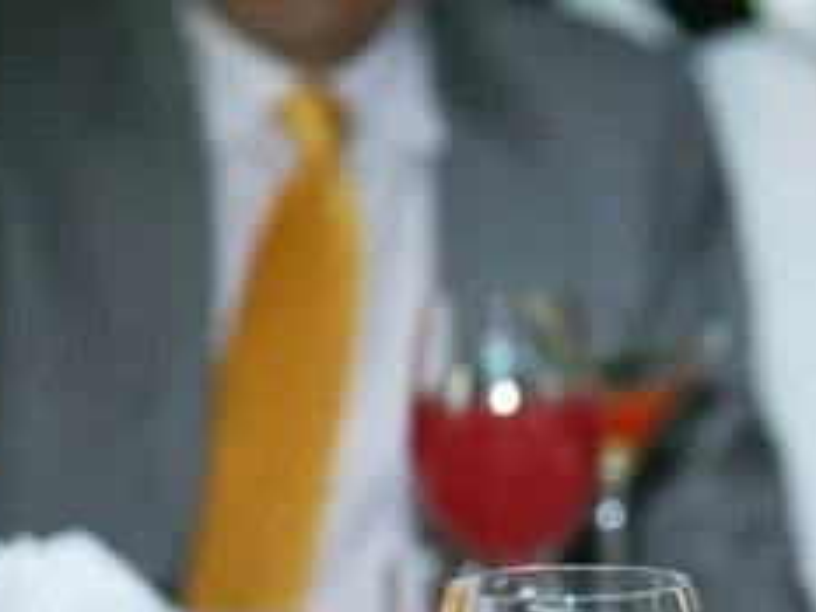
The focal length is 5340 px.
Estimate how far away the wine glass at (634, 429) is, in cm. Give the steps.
Endpoints: (721, 323), (604, 562)
Physical size ≈ 13.1 cm
Size in pixels = sqrt((721 - 604)^2 + (562 - 323)^2) = 266 px
Depth = focal length * physical size / size in pixels = 5340 * 13.1 / 266 = 263.0 cm
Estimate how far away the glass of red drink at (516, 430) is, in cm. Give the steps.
Endpoints: (504, 295), (504, 566)
Physical size ≈ 12.3 cm
Size in pixels = 566 - 295 = 271 px
Depth = focal length * physical size / size in pixels = 5340 * 12.3 / 271 = 242.4 cm
